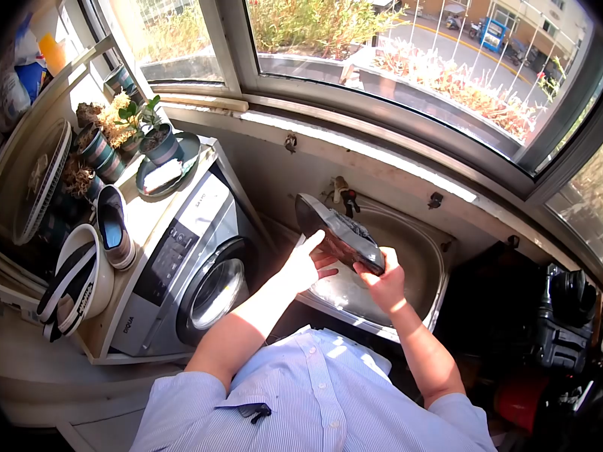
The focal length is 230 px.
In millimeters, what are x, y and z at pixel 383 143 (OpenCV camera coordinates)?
(173, -176, 451)

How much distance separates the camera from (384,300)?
1.266ft

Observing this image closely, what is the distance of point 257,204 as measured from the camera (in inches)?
50.27

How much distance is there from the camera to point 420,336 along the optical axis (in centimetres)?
34.9

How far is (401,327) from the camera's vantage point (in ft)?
1.219

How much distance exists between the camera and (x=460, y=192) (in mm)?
392

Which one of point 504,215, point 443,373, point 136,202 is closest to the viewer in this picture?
point 443,373

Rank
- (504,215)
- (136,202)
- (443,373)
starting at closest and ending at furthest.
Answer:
(443,373) < (504,215) < (136,202)

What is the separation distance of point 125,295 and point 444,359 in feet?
2.321

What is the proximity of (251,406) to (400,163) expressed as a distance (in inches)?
18.66

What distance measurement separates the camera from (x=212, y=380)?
0.252 meters

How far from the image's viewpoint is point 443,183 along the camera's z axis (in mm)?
402

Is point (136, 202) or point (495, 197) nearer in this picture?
point (495, 197)

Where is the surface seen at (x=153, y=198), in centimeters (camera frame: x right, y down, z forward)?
(-36.8, -7.0, 48.9)

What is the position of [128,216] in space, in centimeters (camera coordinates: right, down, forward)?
(-45.6, -2.9, 48.6)

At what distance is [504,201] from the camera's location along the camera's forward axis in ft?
1.222

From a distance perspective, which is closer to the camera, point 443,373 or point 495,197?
point 443,373

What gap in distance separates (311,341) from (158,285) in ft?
1.446

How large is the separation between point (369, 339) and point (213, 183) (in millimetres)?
1152

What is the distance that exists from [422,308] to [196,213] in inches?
29.08

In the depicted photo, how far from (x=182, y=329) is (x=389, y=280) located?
0.659m

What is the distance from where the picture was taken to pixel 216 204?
62.8 cm
